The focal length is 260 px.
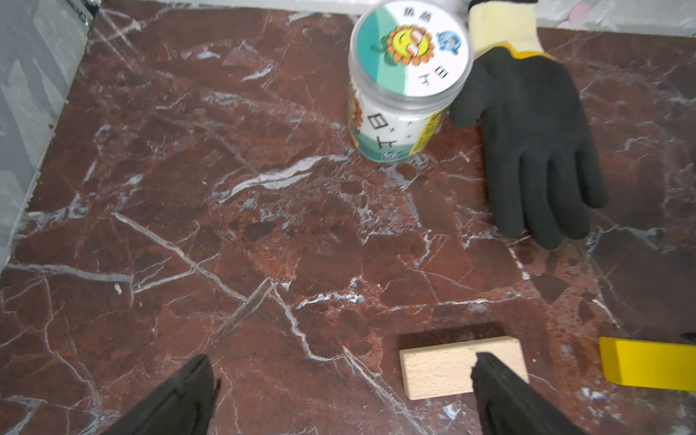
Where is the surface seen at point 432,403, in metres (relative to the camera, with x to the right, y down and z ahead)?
(0.065, 0.133, 0.202)

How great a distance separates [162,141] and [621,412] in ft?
1.455

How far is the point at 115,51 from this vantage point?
0.272 metres

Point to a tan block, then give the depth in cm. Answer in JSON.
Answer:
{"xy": [440, 367], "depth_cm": 19.5}

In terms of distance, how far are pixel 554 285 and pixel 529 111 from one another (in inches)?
5.62

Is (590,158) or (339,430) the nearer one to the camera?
(339,430)

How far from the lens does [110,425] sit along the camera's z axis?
7.43 inches

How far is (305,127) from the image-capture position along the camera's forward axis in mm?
258

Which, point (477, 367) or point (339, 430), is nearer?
point (477, 367)

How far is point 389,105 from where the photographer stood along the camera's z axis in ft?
0.587

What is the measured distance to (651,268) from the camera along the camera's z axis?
0.236 m

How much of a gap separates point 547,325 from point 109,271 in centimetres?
36.7

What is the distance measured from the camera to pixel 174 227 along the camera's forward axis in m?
0.228

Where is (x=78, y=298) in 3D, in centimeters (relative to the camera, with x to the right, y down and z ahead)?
(-22.1, 6.2, 21.0)

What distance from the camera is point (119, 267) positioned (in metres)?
0.217

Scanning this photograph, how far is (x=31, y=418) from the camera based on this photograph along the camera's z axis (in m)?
0.188

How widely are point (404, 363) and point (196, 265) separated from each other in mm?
183

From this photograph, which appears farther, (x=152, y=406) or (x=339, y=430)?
(x=339, y=430)
